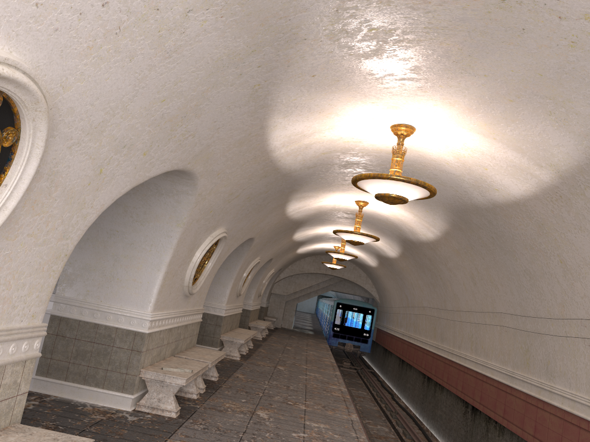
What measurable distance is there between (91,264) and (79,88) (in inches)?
166

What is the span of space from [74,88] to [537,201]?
17.5ft

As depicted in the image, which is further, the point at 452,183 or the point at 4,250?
the point at 452,183

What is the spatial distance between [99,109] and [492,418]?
871cm

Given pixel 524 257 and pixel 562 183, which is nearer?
pixel 562 183

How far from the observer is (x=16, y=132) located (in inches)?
107

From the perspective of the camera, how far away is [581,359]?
21.5ft

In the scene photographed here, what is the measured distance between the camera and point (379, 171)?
8.29 meters

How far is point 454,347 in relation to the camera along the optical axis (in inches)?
478

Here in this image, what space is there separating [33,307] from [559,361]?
21.9 ft

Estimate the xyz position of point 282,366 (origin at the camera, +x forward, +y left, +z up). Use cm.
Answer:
(1282, 31, -365)

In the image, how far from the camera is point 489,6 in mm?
3569

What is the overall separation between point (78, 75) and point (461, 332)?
35.0ft

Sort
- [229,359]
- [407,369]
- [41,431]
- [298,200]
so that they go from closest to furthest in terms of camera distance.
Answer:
[41,431] → [298,200] → [229,359] → [407,369]

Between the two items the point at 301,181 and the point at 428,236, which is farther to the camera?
the point at 428,236

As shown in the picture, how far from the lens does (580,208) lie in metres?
5.51

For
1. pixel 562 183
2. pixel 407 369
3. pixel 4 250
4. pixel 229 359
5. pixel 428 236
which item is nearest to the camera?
pixel 4 250

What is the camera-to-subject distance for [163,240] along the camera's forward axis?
6551mm

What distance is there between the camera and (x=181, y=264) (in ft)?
23.8

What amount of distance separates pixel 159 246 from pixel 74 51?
4113 mm

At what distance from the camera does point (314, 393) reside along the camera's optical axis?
32.7 feet

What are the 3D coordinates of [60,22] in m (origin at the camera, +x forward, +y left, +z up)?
(2.47, 1.13, 0.96)

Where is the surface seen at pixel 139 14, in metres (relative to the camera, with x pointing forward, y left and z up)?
(2.81, 0.85, 1.13)
